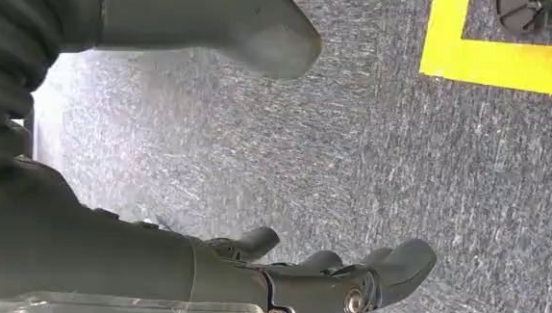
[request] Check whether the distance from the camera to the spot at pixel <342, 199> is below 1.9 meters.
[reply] Yes.
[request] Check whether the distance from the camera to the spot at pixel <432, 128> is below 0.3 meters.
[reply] No.
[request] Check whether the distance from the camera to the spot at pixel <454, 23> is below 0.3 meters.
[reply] No.
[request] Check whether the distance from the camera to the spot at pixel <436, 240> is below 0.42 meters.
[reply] No.
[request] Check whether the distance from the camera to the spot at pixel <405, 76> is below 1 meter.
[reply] Yes.
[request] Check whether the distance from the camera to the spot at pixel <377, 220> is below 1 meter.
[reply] Yes.
